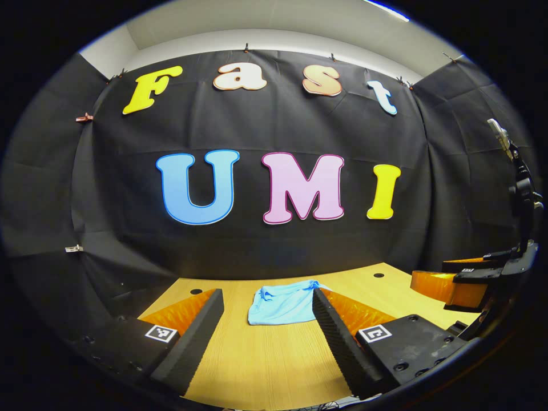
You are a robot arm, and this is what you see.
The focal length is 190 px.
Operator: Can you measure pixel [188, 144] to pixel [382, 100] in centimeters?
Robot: 103.4 cm
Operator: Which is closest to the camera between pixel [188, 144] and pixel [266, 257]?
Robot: pixel [188, 144]
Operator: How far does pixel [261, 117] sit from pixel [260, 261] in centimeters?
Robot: 69.7 cm
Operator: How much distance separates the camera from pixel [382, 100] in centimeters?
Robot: 73.8 cm
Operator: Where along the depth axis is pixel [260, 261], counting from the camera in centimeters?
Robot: 76.8 cm
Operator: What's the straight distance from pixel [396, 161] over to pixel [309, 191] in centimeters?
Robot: 52.4 cm
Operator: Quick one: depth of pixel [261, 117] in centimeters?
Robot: 68.7 cm
